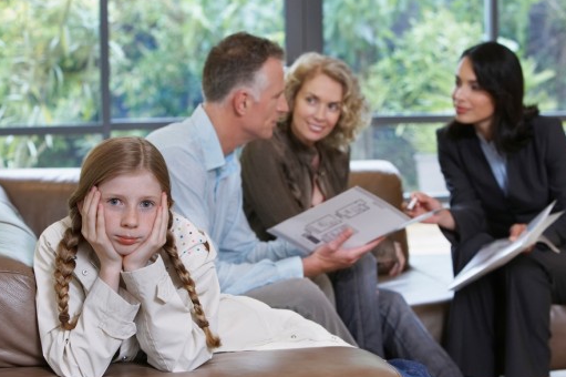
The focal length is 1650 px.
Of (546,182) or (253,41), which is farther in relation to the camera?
(546,182)

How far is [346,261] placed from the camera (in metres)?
4.76

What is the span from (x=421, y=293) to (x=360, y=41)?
2.66m

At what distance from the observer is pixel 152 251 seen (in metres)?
3.37

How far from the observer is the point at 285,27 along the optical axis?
7.78 metres

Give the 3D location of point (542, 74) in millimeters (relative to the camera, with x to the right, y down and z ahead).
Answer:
(1310, -574, 8362)

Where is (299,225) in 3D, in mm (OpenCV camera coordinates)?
(47, 105, 4693)

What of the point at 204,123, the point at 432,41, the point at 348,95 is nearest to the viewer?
the point at 204,123

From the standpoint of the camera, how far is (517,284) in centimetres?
531

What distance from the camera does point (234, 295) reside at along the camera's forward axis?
13.8ft

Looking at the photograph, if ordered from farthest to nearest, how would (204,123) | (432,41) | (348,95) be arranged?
(432,41) → (348,95) → (204,123)

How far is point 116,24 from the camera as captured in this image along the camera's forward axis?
7.55 metres

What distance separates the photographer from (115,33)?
7554 millimetres

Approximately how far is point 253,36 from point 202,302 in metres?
1.46

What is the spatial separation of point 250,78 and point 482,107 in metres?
1.21

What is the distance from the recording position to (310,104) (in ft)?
17.5

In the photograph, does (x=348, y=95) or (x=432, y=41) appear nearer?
(x=348, y=95)

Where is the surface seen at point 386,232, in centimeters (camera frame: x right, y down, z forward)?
(30, 13, 483)

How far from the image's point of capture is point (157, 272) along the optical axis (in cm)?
336

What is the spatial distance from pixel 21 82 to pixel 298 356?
4156 mm

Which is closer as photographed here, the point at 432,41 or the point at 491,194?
the point at 491,194

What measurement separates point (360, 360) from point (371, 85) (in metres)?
4.74

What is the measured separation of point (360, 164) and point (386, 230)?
139 centimetres
